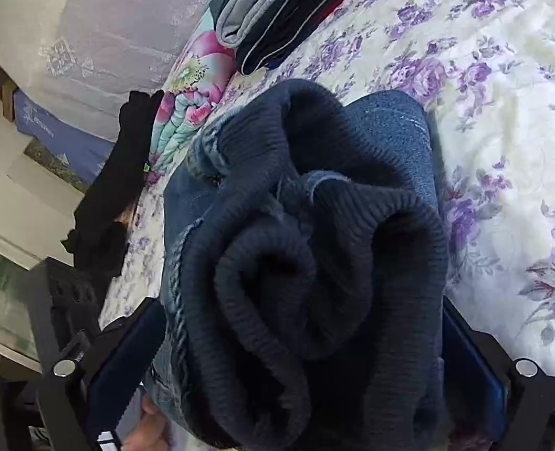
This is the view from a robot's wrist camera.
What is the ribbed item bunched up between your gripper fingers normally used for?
Wearing as clothing
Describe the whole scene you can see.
Your gripper's dark fingers are on either side of a bunched-up, dark blue ribbed garment lying on a floral-patterned cloth. More folded fabric sits at the top of the view, and a black piece of cloth lies to the left near a colourful floral fabric.
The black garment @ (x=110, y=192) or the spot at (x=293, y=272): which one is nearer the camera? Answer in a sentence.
The nearer to the camera, of the black garment @ (x=110, y=192) and the spot at (x=293, y=272), is the spot at (x=293, y=272).
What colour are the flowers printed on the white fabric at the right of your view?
Purple
